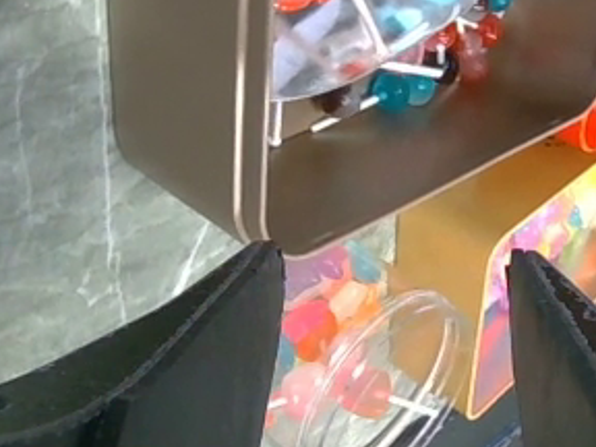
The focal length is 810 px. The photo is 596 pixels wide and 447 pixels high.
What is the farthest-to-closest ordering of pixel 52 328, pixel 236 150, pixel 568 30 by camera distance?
1. pixel 568 30
2. pixel 52 328
3. pixel 236 150

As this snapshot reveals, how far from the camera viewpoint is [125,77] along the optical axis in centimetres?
22.0

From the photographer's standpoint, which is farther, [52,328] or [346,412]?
[346,412]

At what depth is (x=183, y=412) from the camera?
0.096 m

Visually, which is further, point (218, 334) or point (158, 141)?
point (158, 141)

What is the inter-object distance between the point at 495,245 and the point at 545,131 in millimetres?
52

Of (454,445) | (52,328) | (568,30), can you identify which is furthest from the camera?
(454,445)

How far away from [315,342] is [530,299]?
0.690 feet

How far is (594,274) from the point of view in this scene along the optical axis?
1.531ft

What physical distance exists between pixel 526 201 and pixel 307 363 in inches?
4.51

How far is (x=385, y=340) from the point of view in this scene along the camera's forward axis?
327 millimetres

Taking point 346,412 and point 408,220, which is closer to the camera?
point 346,412

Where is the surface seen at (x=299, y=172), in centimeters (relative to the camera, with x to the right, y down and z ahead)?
(0.1, -1.6, 26.4)

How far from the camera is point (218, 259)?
290 millimetres

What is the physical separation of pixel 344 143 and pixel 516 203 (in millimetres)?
100

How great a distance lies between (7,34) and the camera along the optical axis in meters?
0.201

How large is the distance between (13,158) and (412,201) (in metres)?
0.114

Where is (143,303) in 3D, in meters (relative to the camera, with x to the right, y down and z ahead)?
(-0.049, 0.025, 0.275)

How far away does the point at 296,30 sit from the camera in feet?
0.718

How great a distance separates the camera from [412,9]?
0.234 meters

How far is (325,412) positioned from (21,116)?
16.4cm

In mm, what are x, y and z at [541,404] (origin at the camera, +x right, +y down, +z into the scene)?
(33, 25, 108)

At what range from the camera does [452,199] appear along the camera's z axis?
34.8 cm
